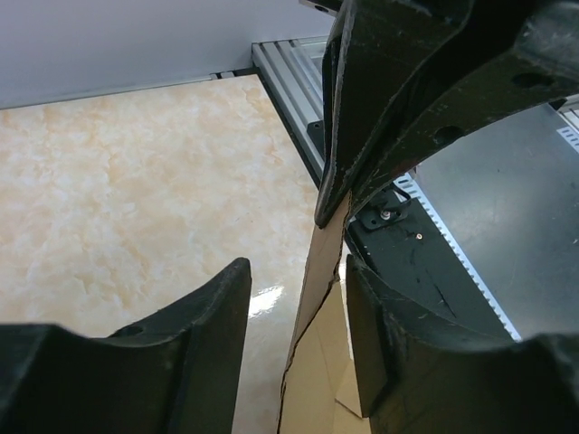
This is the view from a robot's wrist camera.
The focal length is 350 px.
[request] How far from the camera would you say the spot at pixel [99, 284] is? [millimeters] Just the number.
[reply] 383
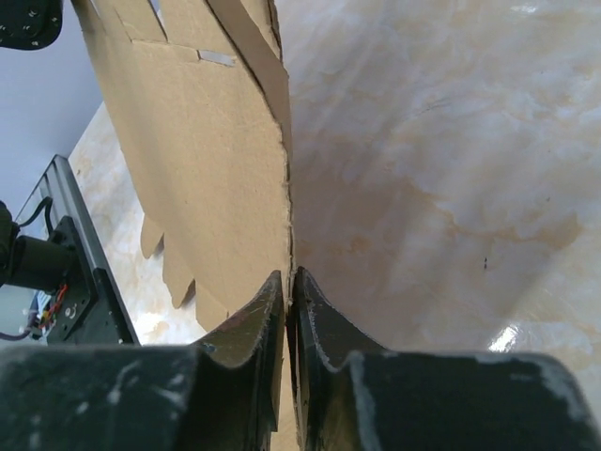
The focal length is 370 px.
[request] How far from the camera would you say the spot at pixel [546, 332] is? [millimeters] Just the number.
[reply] 171
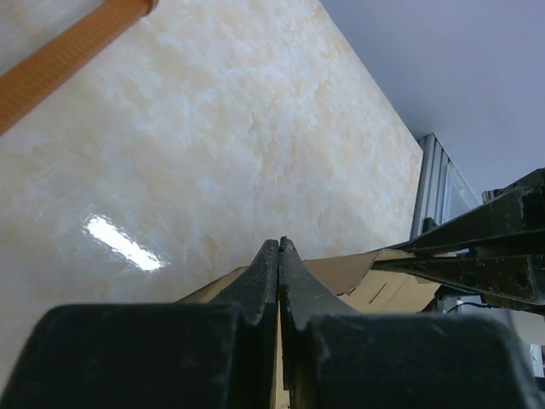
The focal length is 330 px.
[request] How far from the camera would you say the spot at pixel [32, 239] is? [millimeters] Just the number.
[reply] 195
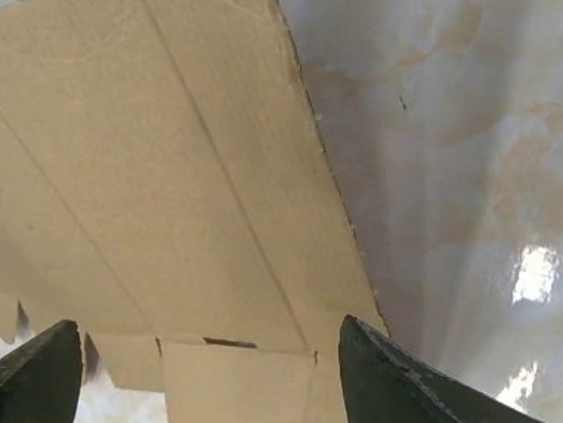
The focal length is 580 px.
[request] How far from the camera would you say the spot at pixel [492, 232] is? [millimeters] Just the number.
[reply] 233
